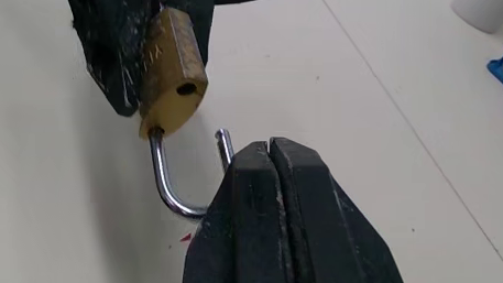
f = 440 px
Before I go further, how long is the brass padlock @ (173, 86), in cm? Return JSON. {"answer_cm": 3.0}
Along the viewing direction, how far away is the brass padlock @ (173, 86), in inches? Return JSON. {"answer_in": 3.8}
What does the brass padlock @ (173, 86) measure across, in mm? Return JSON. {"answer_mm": 15}
